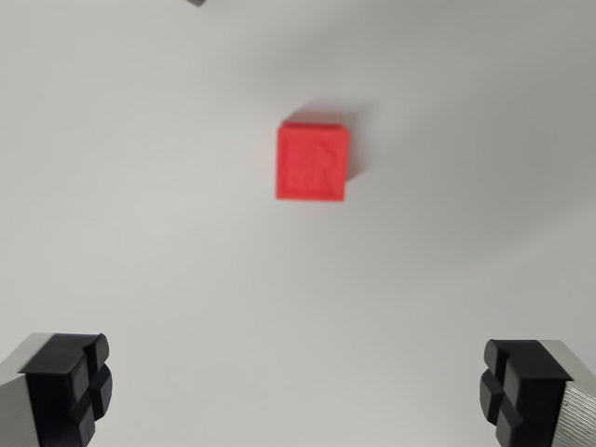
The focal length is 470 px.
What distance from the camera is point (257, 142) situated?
0.40 metres

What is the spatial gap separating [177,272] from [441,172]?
256mm

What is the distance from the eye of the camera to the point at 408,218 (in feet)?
1.38

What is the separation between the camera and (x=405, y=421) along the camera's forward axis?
1.595 ft

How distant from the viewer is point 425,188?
41.3cm

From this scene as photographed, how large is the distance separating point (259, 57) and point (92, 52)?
134 millimetres

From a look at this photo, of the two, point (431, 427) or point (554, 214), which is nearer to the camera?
point (554, 214)

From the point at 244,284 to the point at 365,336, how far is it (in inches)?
5.03

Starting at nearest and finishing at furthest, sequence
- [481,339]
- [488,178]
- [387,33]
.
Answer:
[387,33] → [488,178] → [481,339]

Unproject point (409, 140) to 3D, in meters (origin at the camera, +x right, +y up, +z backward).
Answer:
(0.088, 0.072, -0.401)

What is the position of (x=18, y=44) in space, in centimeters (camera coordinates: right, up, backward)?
(-23.2, 14.6, -38.2)

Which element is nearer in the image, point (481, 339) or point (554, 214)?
point (554, 214)

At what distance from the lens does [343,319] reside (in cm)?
45.3

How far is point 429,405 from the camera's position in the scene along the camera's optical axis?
0.48m

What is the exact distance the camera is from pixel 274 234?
428mm

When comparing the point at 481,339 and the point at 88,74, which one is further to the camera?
the point at 481,339

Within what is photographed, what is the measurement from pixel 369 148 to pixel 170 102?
6.72 inches

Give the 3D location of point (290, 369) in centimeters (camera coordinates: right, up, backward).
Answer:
(-1.5, -14.4, -47.0)

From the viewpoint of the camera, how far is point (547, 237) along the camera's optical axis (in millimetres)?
426

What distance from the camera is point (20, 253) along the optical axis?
437 millimetres

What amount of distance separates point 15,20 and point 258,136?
0.694 ft

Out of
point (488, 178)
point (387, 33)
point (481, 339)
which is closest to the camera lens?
point (387, 33)
